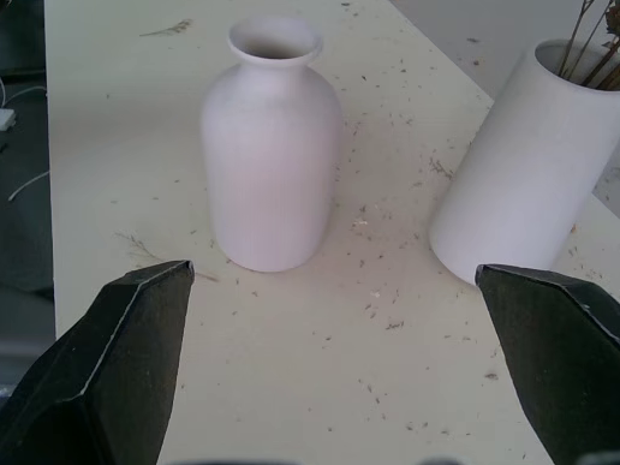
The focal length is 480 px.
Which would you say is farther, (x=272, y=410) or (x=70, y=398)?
(x=272, y=410)

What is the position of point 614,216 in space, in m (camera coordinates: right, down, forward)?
(0.242, -0.012, 0.379)

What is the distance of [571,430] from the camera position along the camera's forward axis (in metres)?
0.075

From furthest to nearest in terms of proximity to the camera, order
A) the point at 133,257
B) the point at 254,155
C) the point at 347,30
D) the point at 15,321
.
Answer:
the point at 347,30 → the point at 15,321 → the point at 133,257 → the point at 254,155

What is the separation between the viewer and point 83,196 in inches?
13.15

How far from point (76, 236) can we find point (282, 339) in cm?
15.5

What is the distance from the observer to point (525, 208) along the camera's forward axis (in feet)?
0.857

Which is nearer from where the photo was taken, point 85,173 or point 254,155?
point 254,155

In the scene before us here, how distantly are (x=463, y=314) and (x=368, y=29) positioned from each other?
371 millimetres

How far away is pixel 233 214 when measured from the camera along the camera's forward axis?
275mm

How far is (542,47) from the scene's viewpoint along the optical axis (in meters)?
0.247

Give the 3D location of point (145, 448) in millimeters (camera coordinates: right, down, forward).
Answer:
(-26, 34, 73)

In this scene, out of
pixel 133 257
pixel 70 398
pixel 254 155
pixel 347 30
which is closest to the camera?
pixel 70 398

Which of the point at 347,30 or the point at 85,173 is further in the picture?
the point at 347,30

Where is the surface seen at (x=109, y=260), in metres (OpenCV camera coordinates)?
(-0.129, 0.018, 0.301)

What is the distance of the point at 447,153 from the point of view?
407 mm

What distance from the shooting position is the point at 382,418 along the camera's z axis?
0.850ft

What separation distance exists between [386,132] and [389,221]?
10.4 centimetres

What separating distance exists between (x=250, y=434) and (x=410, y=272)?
0.149 meters

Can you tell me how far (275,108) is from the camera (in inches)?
8.90

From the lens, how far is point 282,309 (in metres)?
0.295

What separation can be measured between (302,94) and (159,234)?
15.1 centimetres
